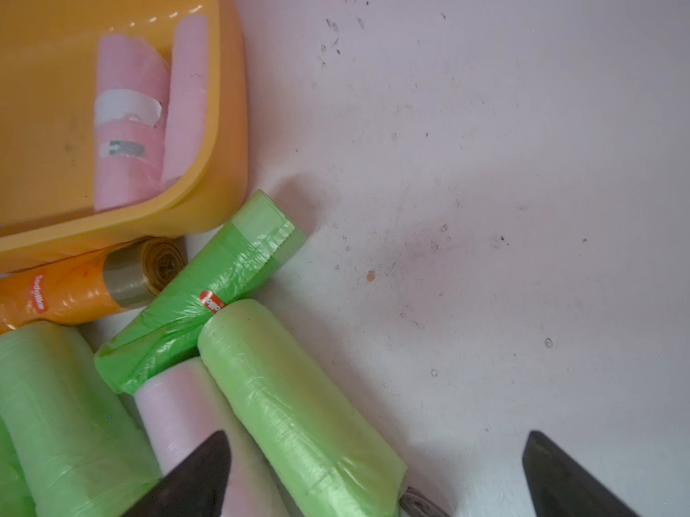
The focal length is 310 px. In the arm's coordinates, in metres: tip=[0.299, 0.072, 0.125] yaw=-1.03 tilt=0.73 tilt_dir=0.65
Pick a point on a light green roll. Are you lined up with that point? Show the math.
Light green roll: at (340, 469)
Going straight down, the gripper lands at: (394, 402)
Error right in the image ≈ -0.027 m
Error up in the image ≈ -0.027 m
Image right, in the arm's axes = (cos(yaw), sin(yaw)) = (cos(-1.03), sin(-1.03)) = (0.515, -0.857)
Image up, in the arm's axes = (-sin(yaw), cos(yaw)) = (0.857, 0.515)
Move = error right × image right + error up × image up = -0.027 × (0.515, -0.857) + (-0.027) × (0.857, 0.515) = (-0.037, 0.009) m
Target = tip + move = (0.299, 0.072) + (-0.037, 0.009) = (0.262, 0.081) m
Distance to move = √((-0.037)² + 0.009²) = 0.038 m
Lined up (within 0.02 m)? 0.038 ≥ 0.02, so no
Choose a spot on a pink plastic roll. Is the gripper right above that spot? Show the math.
Pink plastic roll: at (185, 408)
Going straight down, the gripper lands at: (394, 402)
Error right in the image ≈ -0.122 m
Error up in the image ≈ 0.000 m
Image right, in the arm's axes = (cos(yaw), sin(yaw)) = (cos(-1.03), sin(-1.03)) = (0.515, -0.857)
Image up, in the arm's axes = (-sin(yaw), cos(yaw)) = (0.857, 0.515)
Move = error right × image right + error up × image up = -0.122 × (0.515, -0.857) + 0.000 × (0.857, 0.515) = (-0.063, 0.105) m
Target = tip + move = (0.299, 0.072) + (-0.063, 0.105) = (0.236, 0.177) m
Distance to move = √((-0.063)² + 0.105²) = 0.122 m
Lined up (within 0.02 m)? 0.122 ≥ 0.02, so no
